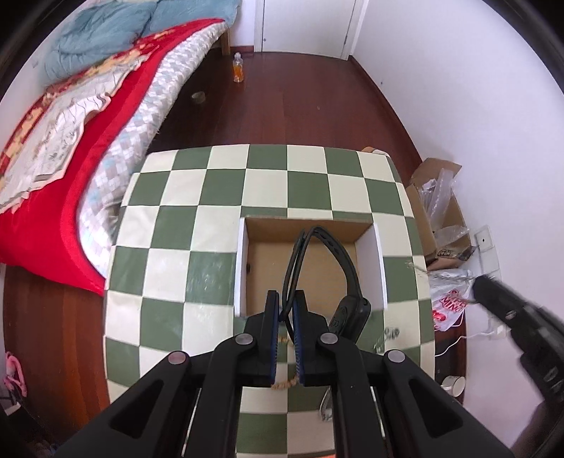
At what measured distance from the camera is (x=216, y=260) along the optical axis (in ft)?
1.02

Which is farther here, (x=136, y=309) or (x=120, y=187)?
(x=120, y=187)

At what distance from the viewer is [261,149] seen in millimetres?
408

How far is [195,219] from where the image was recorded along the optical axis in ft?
1.10

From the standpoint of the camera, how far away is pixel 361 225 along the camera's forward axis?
283 millimetres

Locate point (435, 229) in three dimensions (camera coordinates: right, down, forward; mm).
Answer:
(676, -8, 787)

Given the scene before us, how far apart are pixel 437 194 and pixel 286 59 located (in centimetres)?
171.0

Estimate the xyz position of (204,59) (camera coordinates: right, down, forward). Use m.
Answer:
(-0.716, -1.592, 1.477)

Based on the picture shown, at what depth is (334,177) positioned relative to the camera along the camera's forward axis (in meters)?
0.39

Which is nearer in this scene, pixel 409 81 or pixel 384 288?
pixel 384 288

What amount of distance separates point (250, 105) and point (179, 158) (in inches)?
38.01

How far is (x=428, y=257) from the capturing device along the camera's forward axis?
656mm

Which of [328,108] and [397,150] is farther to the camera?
[328,108]

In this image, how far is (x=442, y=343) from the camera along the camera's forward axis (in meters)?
0.64

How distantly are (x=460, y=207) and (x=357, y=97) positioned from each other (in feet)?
3.55

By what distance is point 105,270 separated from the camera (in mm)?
342

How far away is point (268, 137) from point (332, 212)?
32.19 inches

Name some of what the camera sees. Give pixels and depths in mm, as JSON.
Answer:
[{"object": "open box", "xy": [380, 268], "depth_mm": 247}, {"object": "black wristband", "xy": [319, 268], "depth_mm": 317}]
